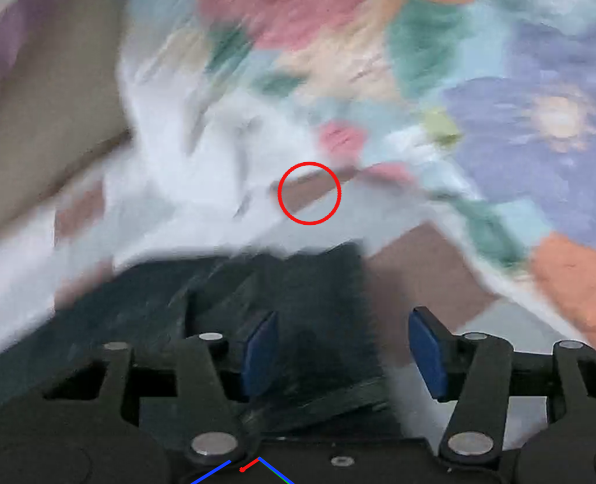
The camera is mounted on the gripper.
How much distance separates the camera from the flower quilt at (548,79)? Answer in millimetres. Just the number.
204

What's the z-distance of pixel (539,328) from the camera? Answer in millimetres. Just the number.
178

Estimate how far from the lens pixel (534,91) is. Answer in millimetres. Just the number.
212

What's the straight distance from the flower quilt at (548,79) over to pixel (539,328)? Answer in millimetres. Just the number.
140

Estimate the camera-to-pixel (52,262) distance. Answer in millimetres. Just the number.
356

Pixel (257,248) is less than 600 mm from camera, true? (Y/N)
Y

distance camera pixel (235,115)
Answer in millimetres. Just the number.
347

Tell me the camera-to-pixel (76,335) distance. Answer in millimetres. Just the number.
278

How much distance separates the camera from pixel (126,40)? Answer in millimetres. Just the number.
360

